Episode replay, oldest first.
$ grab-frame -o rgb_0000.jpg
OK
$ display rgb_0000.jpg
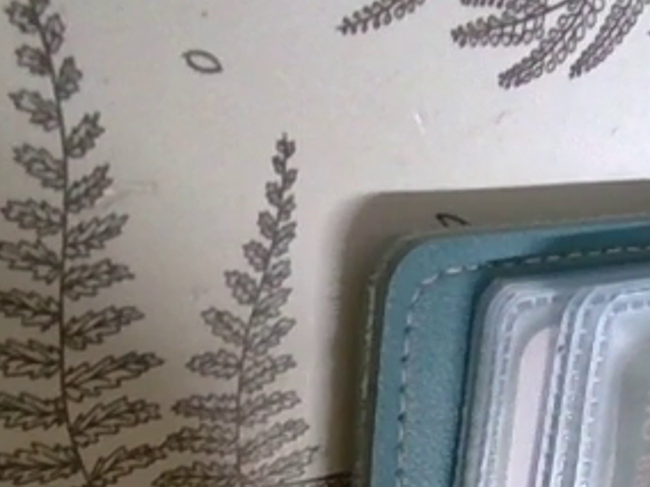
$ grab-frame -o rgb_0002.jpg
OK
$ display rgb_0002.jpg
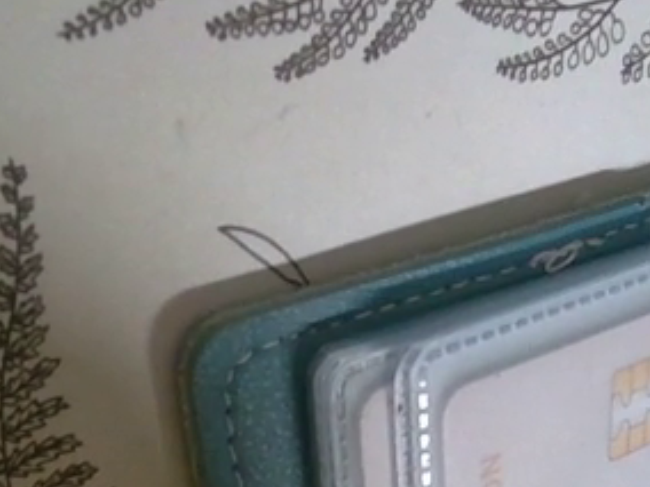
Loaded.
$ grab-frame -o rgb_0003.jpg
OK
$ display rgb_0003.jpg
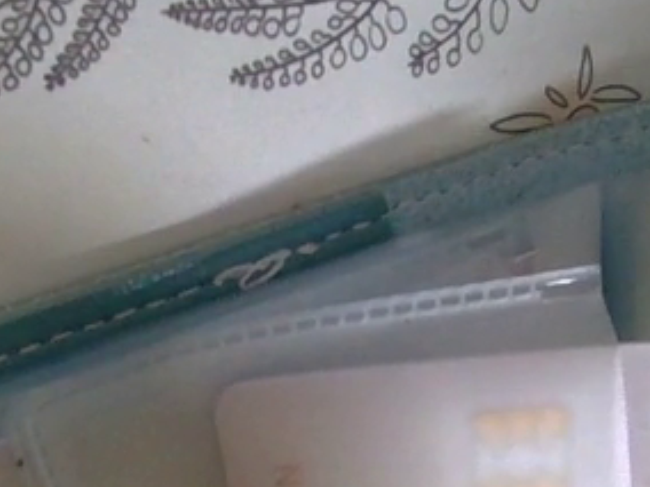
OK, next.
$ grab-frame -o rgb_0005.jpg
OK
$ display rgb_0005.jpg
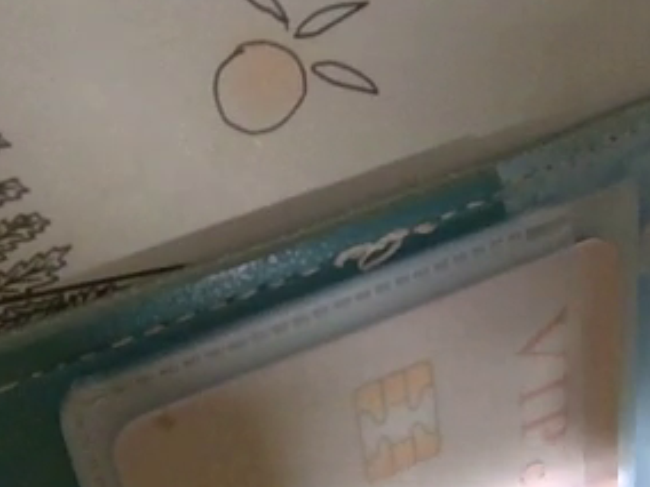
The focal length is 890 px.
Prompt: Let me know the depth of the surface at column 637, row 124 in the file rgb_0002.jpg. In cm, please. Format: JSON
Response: {"estimate_cm": 10.6}

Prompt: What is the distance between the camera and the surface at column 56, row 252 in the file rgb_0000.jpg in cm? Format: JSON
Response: {"estimate_cm": 6.9}

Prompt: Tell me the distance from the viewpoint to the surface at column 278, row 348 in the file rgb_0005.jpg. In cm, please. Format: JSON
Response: {"estimate_cm": 8.0}

